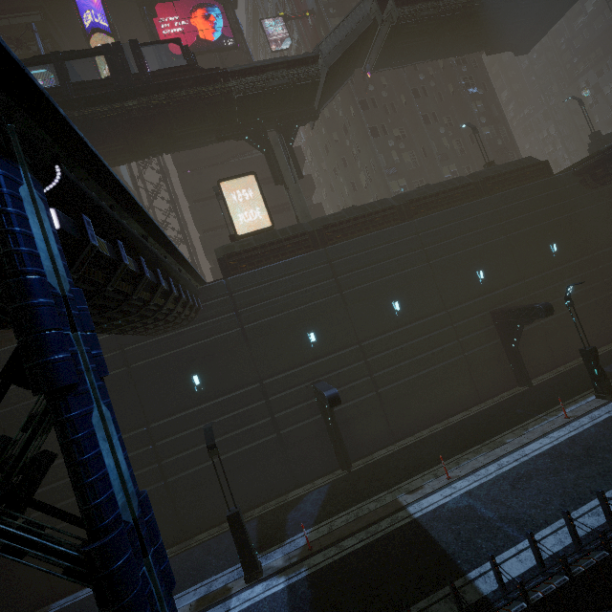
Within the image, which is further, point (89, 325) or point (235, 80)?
point (235, 80)

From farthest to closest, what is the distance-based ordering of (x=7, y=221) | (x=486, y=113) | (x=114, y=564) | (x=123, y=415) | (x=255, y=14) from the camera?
(x=255, y=14)
(x=486, y=113)
(x=123, y=415)
(x=7, y=221)
(x=114, y=564)

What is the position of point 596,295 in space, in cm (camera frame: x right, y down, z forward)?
(1958, -74, 2064)

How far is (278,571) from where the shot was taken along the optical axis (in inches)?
439

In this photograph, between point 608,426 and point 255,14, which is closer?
point 608,426

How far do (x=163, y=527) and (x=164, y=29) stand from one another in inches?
1500

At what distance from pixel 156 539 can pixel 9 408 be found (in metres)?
16.1

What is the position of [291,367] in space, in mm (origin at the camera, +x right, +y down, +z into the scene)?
(-826, 3436, 17047)

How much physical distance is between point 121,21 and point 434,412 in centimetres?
4940

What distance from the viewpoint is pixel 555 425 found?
1384 cm

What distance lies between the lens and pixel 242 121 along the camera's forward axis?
21.9 m

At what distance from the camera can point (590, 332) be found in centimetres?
2048

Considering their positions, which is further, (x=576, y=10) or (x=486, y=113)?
(x=576, y=10)

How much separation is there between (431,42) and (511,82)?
54381 mm

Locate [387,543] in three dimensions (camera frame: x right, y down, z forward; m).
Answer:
(2.84, 8.25, 10.62)

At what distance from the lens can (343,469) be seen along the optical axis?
16406 millimetres

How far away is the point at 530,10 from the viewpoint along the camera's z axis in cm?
2538

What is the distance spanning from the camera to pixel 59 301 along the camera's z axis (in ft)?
12.6

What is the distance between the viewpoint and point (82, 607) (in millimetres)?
12961

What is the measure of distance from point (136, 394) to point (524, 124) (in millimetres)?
81566

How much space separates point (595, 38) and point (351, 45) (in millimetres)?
53853

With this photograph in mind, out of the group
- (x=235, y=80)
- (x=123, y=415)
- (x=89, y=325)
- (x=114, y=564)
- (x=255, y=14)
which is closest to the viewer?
(x=114, y=564)

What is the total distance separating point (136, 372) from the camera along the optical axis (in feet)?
51.1
